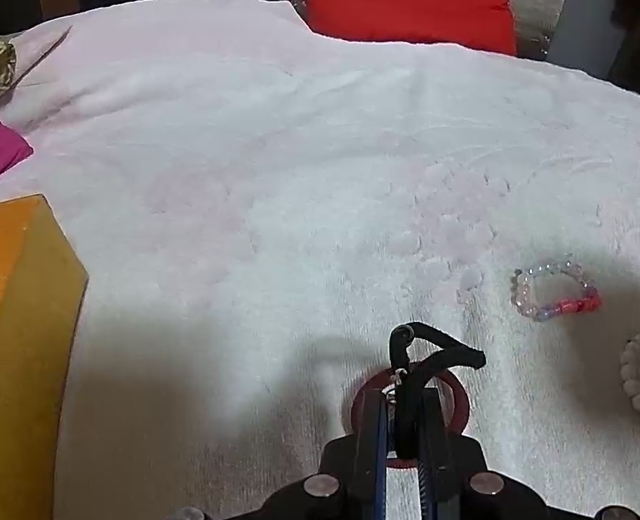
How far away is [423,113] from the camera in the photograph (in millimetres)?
390

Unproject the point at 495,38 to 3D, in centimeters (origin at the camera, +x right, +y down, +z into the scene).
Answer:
(31.1, -42.8, 68.9)

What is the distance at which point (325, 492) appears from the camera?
75mm

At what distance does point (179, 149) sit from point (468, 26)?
60.3 centimetres

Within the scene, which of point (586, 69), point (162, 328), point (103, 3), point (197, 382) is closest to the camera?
point (197, 382)

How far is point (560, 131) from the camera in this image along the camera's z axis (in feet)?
1.271

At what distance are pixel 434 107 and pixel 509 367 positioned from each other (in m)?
0.294

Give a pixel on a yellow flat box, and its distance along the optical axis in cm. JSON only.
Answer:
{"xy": [23, 315], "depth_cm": 16.0}

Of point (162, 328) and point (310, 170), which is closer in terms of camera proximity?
point (162, 328)

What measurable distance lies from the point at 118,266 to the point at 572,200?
329mm

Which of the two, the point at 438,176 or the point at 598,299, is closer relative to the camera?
the point at 598,299

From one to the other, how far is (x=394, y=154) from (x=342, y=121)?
6.9 cm

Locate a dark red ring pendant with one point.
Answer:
[458, 406]

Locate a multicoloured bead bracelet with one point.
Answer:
[556,290]

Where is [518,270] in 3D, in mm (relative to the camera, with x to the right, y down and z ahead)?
(119, 5, 240)

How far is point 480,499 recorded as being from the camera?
68 mm

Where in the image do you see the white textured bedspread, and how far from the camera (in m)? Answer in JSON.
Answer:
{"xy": [255, 203], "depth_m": 0.287}

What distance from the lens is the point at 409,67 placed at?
1.625 ft

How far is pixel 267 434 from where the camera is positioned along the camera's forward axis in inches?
6.91

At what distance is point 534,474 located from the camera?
153 mm

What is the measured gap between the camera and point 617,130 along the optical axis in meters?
0.418
